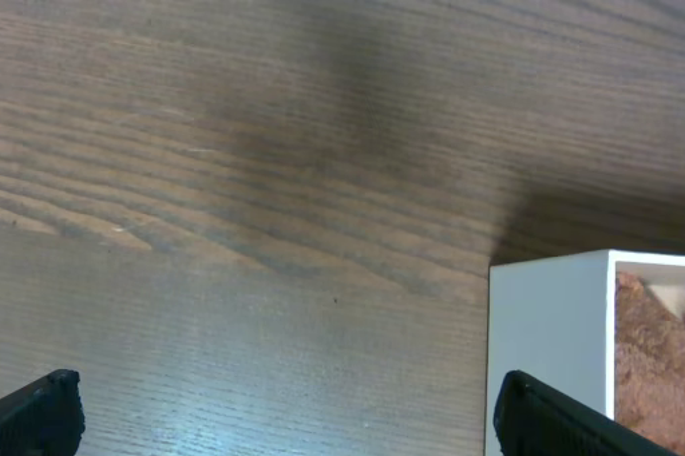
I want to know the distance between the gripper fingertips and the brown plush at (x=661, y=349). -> ~7.7 inches
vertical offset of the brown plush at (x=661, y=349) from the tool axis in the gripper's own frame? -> down: 2.2 inches
